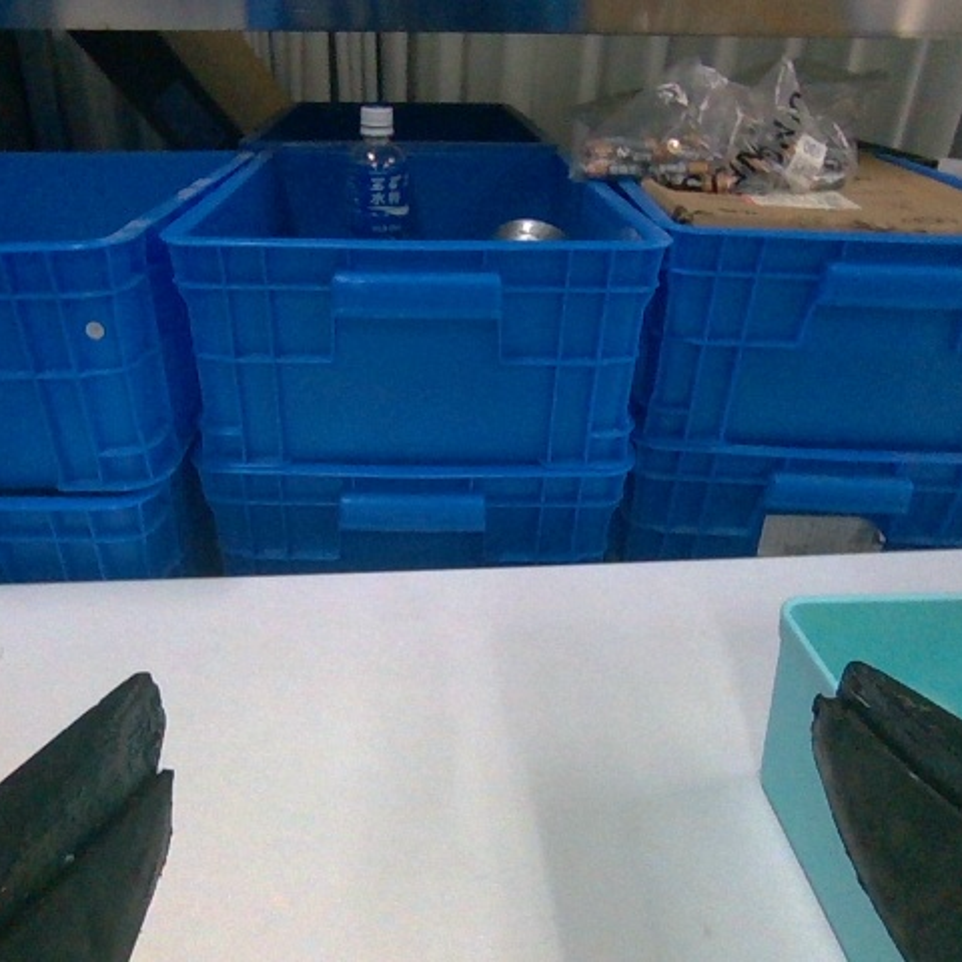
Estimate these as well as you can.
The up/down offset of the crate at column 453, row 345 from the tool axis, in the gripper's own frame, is 0.111 m down.
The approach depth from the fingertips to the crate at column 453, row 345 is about 0.427 m.
